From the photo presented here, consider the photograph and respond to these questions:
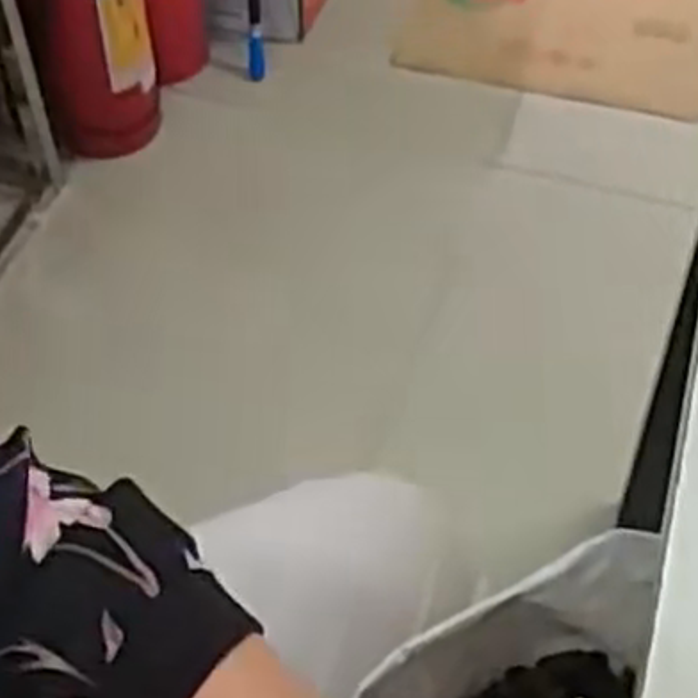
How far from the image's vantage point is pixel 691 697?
369 millimetres

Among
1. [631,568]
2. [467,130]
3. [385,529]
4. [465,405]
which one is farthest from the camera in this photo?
[467,130]

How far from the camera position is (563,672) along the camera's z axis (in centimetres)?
67.2

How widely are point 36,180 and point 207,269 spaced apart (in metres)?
0.26

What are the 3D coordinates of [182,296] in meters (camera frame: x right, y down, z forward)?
(-0.205, -0.065, 1.523)

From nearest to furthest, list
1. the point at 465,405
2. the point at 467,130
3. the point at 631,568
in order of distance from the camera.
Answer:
the point at 631,568, the point at 465,405, the point at 467,130

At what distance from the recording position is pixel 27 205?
1525 mm

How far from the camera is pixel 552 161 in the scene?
5.049 feet

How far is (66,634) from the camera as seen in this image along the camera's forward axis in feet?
1.06

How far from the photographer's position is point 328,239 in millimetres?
1536

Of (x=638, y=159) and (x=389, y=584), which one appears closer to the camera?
(x=389, y=584)

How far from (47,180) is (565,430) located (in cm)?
71.1

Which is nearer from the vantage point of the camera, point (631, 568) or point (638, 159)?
point (631, 568)

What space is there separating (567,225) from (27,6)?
68.7 cm

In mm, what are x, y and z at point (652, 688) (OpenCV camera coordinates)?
(87, 97, 371)

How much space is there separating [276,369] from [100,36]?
448 mm

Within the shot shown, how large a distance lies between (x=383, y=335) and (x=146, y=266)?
303 millimetres

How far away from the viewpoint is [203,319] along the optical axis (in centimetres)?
152.4

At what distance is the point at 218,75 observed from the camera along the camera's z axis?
169.7cm

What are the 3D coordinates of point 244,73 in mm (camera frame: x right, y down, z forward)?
(-144, -382, 1701)

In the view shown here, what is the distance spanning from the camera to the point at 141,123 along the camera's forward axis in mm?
1541

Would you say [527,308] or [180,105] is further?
[180,105]

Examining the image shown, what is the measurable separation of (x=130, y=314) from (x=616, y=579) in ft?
3.32
